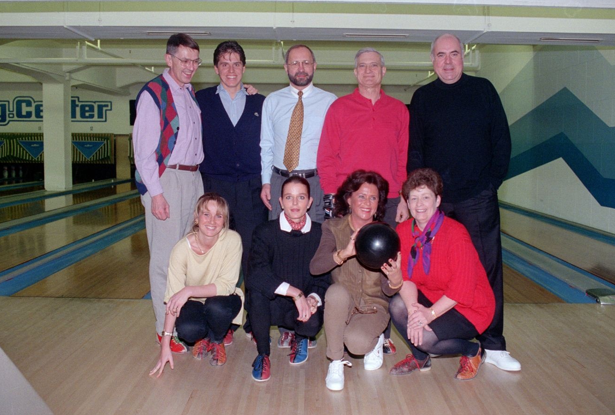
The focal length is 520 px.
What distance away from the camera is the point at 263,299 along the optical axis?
7.23 feet

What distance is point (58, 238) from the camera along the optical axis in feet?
16.9

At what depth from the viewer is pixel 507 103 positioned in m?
8.03

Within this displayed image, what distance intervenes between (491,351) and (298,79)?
4.97 ft

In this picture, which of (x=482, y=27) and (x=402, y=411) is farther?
(x=482, y=27)

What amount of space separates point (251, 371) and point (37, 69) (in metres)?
8.26

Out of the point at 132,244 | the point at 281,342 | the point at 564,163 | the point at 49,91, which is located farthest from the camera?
the point at 49,91

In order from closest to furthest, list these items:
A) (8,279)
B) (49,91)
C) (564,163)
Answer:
(8,279), (564,163), (49,91)

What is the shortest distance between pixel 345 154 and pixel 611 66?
4099mm

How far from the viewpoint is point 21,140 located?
11388mm

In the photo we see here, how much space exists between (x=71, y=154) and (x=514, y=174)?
9488mm

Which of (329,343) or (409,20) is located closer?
(329,343)

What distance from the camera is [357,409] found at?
1.87m

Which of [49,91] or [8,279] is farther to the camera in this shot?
[49,91]

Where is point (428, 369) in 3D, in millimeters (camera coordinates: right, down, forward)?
(514, 686, 2222)

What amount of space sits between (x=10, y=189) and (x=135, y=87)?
414 cm

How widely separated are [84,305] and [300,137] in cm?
166

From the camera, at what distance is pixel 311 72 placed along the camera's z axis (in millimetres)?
2507

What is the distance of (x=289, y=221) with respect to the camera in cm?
223

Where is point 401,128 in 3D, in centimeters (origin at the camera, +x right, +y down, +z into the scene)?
(44, -37, 245)

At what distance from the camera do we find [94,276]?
3.79m

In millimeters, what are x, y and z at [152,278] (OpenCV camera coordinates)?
(-737, 339, 2494)

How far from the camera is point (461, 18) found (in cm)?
397
